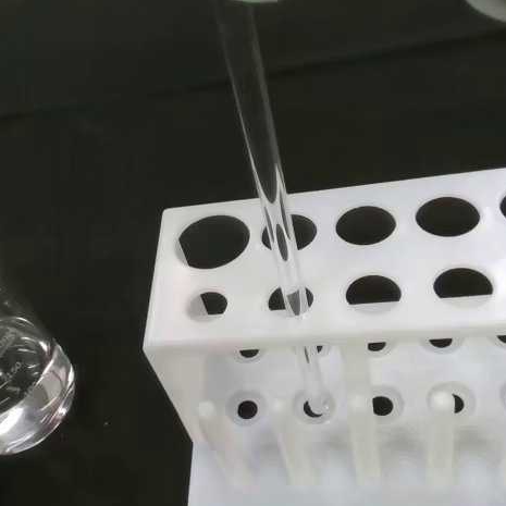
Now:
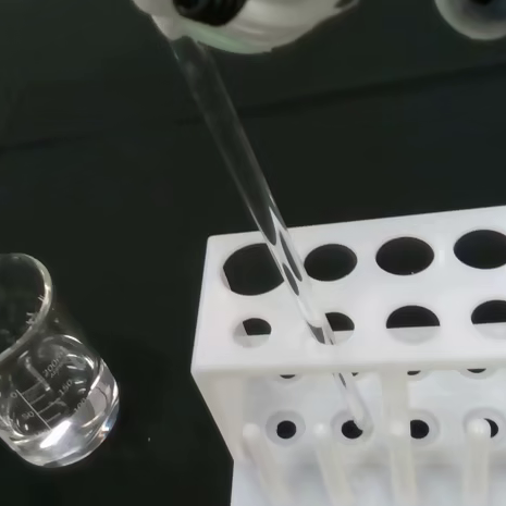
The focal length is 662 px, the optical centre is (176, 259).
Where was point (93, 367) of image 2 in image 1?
[45, 349]
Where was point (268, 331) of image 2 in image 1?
[224, 305]
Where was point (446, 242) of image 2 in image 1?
[408, 210]
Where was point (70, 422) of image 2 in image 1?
[21, 408]
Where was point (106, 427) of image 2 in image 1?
[61, 411]
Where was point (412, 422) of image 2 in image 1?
[375, 399]
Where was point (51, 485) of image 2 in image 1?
[3, 474]
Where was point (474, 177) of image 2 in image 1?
[438, 150]
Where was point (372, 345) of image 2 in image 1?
[332, 317]
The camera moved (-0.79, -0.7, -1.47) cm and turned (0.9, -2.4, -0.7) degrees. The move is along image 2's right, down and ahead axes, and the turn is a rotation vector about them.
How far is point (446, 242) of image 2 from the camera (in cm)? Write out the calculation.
Same point in image 1: (408, 210)
Lens distortion: small
With the camera's turn undone = (408, 210) rotated by (-0.9, 2.4, 0.7) degrees = (440, 223)
Shift in y = 223 − 242 = -19 px
Pixels from centre = 223 − 259 = -36 px
Depth = (focal length × move down − pixels from centre × move ahead) / shift = (662 × (-0.7) − (-36) × (-1.47)) / (-19) = (-463.4 − 52.92) / (-19) = -516.32 / (-19) = 27.2 cm
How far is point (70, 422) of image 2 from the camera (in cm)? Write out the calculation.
Same point in image 1: (21, 408)
Lens distortion: small
With the camera's turn undone = (21, 408) rotated by (-0.9, 2.4, 0.7) degrees = (48, 416)
Shift in x = 48 − 70 = -22 px
Pixels from centre = 48 − 176 = -128 px
Depth = (focal length × move right − pixels from centre × move ahead) / shift = (662 × (-0.79) − (-128) × (-1.47)) / (-22) = (-522.98 − 188.16) / (-22) = -711.14 / (-22) = 32.3 cm
